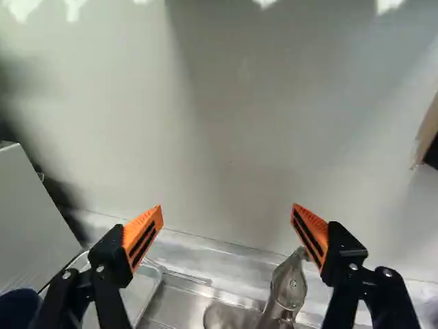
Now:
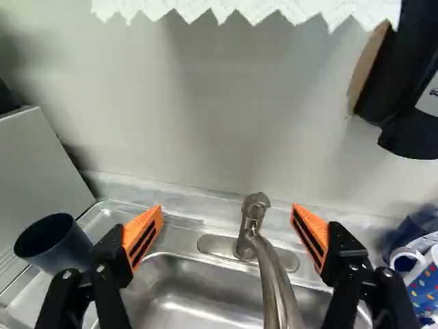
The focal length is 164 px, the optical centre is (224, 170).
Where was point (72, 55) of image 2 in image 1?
[65, 82]
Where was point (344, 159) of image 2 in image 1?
[405, 216]
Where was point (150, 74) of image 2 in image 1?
[158, 106]
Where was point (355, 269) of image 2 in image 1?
on the gripper
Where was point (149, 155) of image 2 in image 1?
[149, 197]
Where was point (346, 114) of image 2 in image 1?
[413, 163]
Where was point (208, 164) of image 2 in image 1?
[222, 213]
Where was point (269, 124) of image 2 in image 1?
[307, 170]
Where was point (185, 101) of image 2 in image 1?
[198, 138]
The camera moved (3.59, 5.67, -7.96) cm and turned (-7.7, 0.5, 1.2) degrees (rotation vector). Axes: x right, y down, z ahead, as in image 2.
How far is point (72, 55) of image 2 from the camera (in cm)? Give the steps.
In image 1: (65, 82)
Lens distortion: too large to triangulate
Depth by eye ≈ 33.2 cm
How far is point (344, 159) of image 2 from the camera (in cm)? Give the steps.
In image 1: (405, 216)
Lens distortion: too large to triangulate
Depth by eye ≈ 34.2 cm
